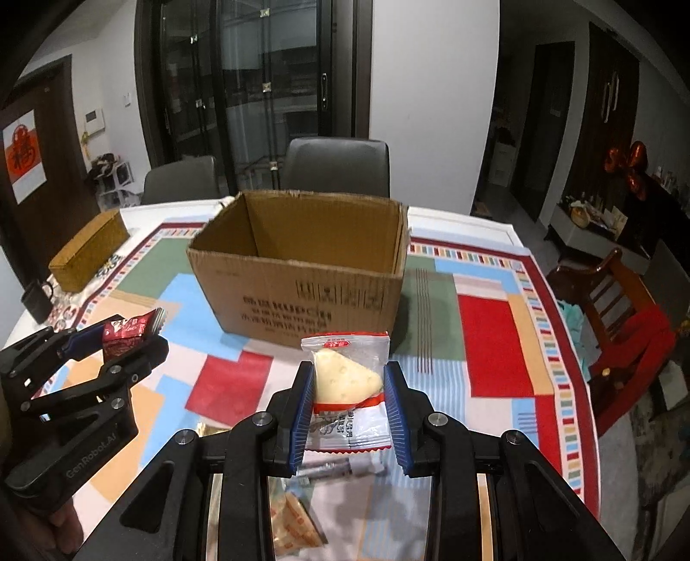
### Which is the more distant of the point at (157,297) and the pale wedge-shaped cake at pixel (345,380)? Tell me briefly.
The point at (157,297) is the farther one.

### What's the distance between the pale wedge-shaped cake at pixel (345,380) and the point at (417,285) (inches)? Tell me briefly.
They're about 13.5 inches apart.

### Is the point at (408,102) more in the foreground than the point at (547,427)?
no

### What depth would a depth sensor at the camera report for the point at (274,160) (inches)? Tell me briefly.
The camera is 55.7 inches from the point at (274,160).

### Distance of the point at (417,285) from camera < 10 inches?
no

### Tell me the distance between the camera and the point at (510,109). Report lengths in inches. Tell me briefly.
Approximately 87.9 inches.

